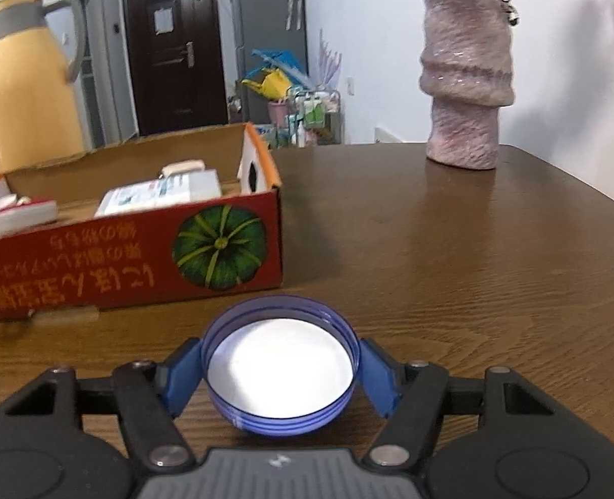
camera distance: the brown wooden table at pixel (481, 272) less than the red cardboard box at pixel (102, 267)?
no
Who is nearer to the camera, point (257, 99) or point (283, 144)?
point (283, 144)
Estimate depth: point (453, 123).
approximately 464mm
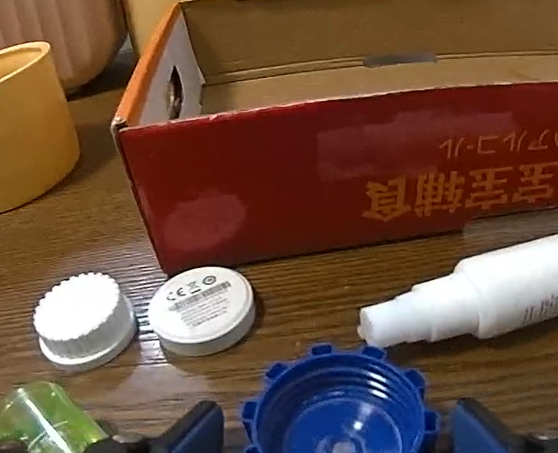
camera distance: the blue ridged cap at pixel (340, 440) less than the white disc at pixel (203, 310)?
yes
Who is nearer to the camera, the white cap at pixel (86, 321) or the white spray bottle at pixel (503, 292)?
the white spray bottle
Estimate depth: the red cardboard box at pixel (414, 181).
approximately 215mm
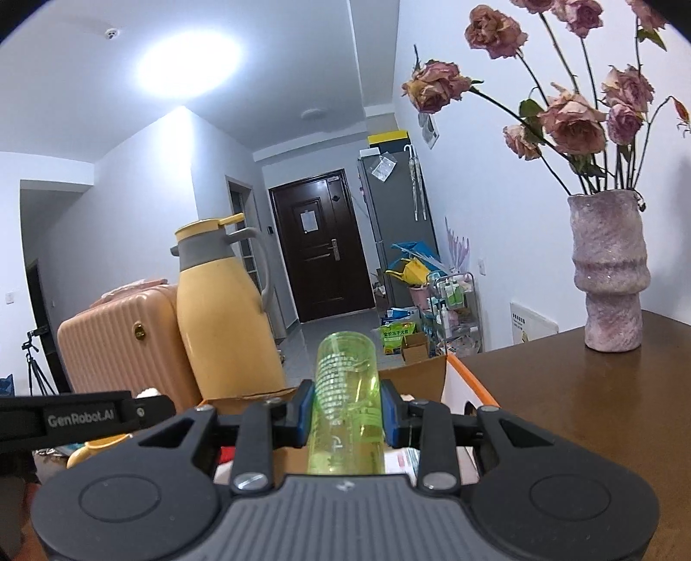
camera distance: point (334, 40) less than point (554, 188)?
no
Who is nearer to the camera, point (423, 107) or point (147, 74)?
point (423, 107)
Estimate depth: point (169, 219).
approximately 2555mm
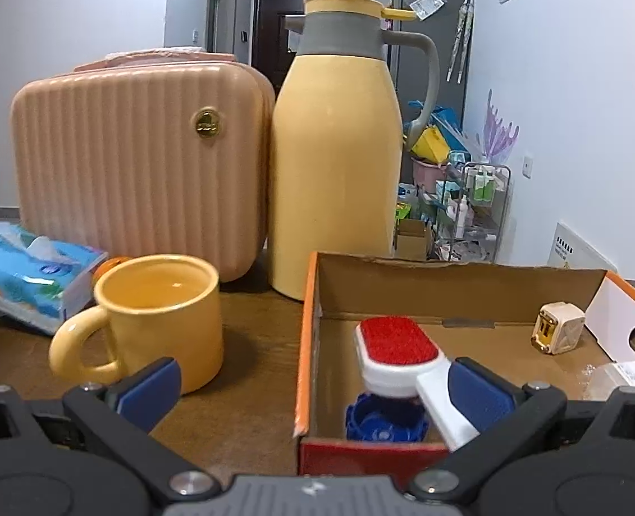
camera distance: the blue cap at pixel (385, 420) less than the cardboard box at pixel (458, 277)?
yes
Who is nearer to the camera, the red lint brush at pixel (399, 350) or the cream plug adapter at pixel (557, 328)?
the red lint brush
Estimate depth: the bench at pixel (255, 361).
approximately 346mm
